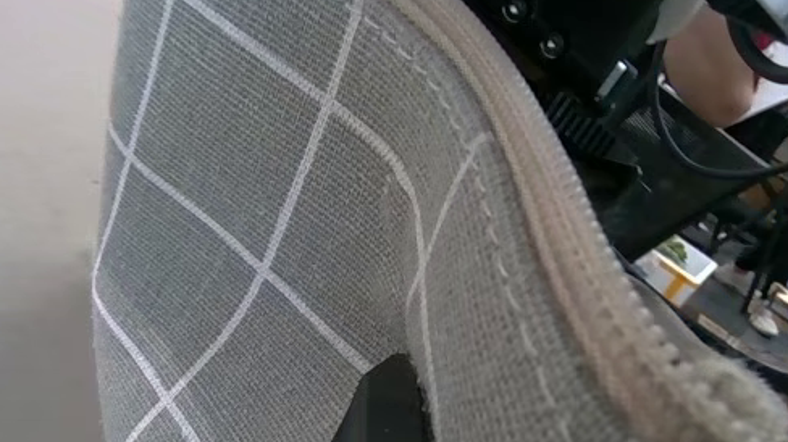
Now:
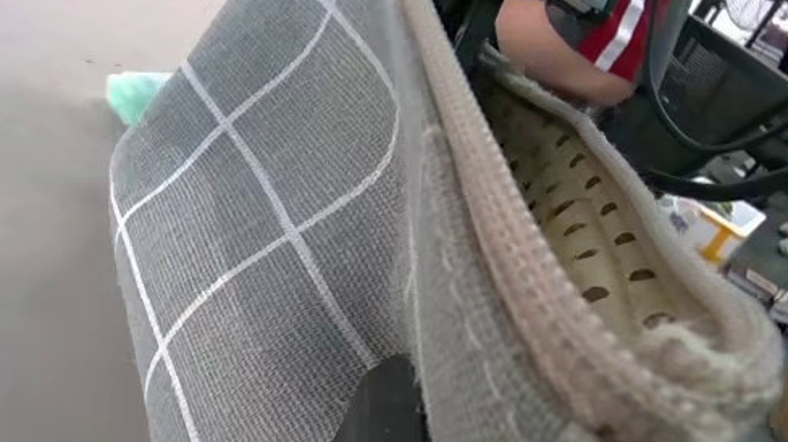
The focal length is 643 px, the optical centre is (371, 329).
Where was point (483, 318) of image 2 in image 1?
moved
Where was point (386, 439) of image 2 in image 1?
on the gripper
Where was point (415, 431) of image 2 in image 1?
on the gripper
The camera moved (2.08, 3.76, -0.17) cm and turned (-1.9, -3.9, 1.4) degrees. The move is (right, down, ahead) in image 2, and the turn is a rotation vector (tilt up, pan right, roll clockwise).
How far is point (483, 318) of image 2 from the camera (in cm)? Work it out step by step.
In image 1: it moved, so can't triangulate
Estimated depth ≈ 6.0 cm
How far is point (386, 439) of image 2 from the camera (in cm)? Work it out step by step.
In image 1: it moves with the camera, so can't triangulate
Estimated depth ≈ 6.8 cm
